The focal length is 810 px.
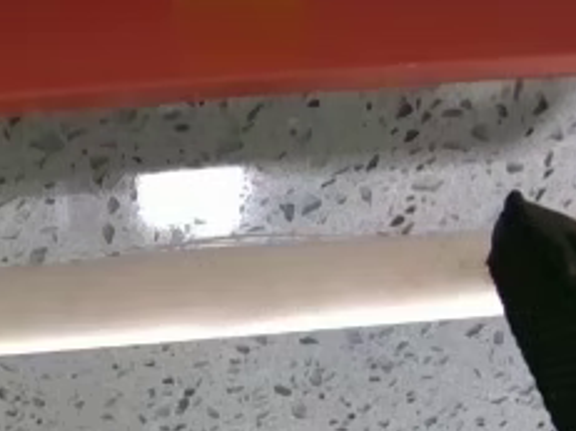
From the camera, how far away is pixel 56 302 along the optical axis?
0.419ft

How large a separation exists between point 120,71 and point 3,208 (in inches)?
2.91

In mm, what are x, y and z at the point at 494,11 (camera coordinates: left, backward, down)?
(-22, -98, -23)

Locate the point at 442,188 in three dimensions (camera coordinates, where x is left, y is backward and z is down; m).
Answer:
(-0.029, -0.167, -0.005)

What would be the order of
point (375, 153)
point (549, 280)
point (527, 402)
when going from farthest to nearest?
1. point (527, 402)
2. point (375, 153)
3. point (549, 280)

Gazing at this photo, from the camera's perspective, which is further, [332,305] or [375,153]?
[375,153]

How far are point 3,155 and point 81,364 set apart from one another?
0.168 feet

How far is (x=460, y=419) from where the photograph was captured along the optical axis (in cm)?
20.1

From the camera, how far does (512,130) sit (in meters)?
0.165

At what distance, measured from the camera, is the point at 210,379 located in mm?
177

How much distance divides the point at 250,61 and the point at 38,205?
77mm

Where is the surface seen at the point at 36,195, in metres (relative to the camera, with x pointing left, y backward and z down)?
(0.047, -0.146, -0.004)

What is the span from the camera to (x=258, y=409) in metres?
0.184

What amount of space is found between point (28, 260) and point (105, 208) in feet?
0.062

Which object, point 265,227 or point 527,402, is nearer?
point 265,227

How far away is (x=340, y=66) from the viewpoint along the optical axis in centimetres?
8.4

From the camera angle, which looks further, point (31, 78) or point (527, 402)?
point (527, 402)

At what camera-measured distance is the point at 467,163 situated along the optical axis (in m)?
0.166

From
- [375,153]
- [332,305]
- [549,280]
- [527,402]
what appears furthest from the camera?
[527,402]

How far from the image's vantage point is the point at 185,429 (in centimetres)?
18.2

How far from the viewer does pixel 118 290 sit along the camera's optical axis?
5.12 inches

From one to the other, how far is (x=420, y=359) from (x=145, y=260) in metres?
0.080

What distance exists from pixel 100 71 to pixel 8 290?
5.9cm
